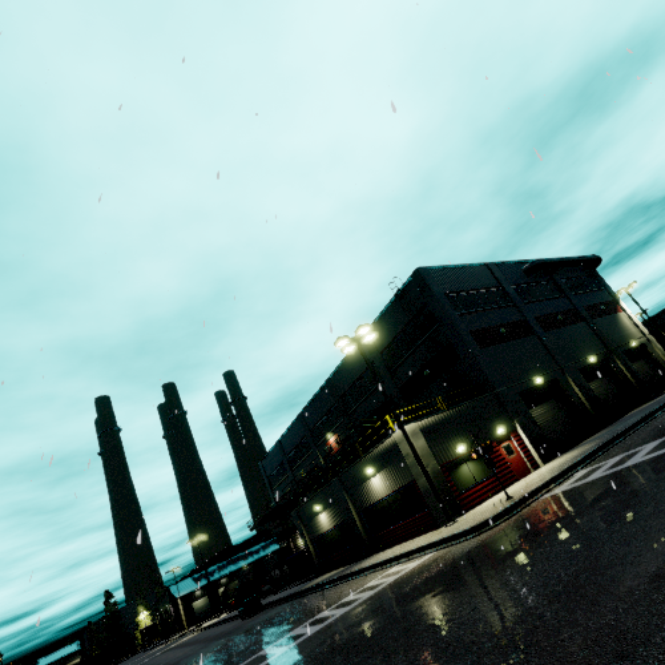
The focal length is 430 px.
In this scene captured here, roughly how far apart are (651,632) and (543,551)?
15.5 ft

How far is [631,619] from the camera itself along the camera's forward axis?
401 cm

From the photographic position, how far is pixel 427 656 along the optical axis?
5.89 meters

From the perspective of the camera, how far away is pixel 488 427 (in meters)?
23.9

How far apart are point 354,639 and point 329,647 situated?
2.95 feet

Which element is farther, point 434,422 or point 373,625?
point 434,422

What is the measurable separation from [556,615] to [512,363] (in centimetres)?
2521

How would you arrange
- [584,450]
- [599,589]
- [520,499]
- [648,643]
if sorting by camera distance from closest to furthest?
[648,643]
[599,589]
[520,499]
[584,450]

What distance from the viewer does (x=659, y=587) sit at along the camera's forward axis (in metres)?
4.32

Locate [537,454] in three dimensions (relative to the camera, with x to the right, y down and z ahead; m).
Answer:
(11.99, 7.11, 24.02)

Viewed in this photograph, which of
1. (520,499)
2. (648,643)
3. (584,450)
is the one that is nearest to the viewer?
(648,643)

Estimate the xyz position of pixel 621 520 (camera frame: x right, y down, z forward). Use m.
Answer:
(5.12, 3.34, 7.22)

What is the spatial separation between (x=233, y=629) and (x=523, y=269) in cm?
3493

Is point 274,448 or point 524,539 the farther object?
point 274,448

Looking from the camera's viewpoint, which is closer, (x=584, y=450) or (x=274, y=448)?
(x=584, y=450)

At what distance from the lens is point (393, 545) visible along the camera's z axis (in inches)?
929

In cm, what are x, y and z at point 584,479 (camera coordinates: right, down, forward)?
(839, 490, 1363)

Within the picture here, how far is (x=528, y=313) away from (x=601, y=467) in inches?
792

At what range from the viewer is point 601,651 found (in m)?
3.77

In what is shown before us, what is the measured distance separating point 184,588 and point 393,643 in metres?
88.7

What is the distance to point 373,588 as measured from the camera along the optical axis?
14.5 meters

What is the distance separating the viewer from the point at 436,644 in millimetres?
6152

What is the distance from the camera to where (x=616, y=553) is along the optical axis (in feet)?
19.2
